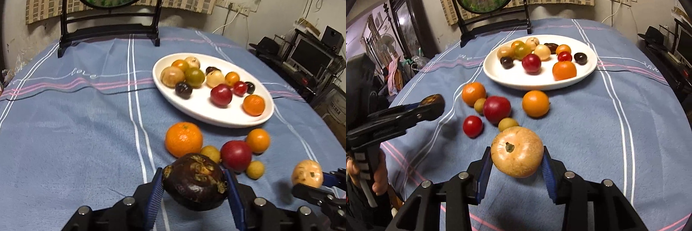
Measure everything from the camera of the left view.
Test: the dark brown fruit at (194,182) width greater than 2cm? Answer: yes
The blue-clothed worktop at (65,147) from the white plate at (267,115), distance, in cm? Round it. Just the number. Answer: 32
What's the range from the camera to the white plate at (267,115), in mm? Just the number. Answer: 264
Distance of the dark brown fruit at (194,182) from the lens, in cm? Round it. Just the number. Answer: 10
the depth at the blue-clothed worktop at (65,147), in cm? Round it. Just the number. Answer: 16
